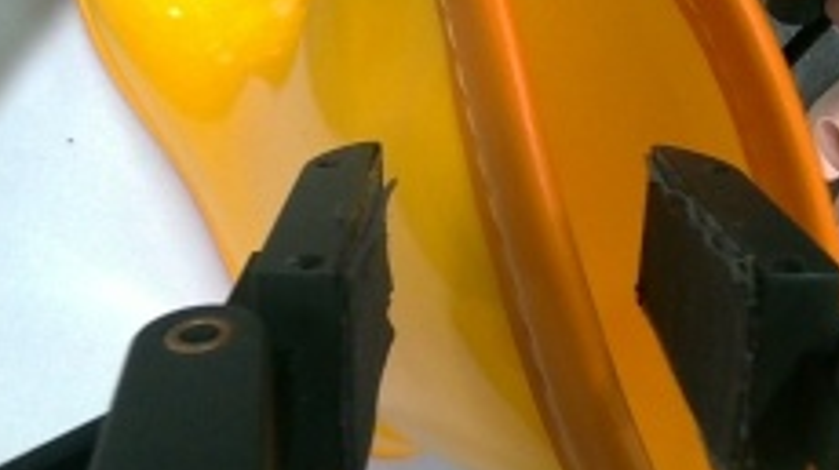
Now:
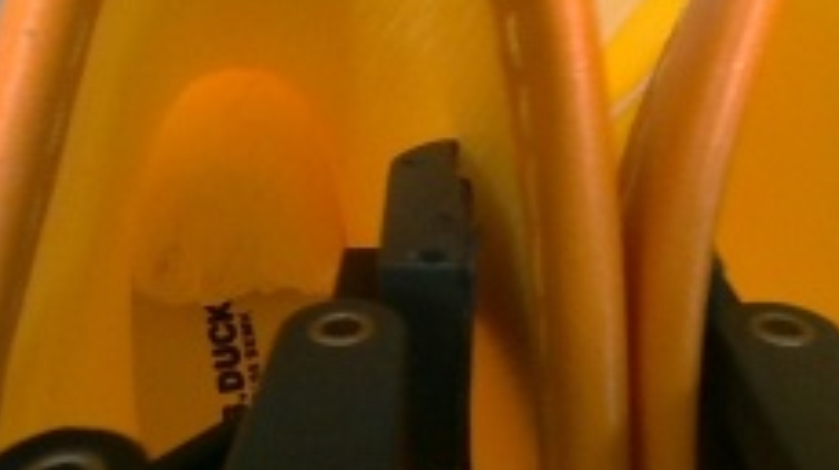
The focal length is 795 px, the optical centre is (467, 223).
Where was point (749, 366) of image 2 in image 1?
on the gripper
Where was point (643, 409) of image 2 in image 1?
moved
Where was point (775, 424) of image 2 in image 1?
on the gripper
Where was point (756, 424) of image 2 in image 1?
on the gripper
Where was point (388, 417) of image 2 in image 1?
on the gripper
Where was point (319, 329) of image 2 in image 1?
on the gripper
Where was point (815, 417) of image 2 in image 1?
on the gripper
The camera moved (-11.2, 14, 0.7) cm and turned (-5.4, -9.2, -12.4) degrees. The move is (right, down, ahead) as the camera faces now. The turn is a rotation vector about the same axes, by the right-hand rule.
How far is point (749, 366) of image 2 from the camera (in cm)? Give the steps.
Same point in image 1: it moves with the camera, so can't triangulate
Depth by eye ≈ 7.2 cm
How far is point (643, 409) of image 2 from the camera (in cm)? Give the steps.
Same point in image 1: it moved, so can't triangulate
Depth by eye ≈ 7.7 cm
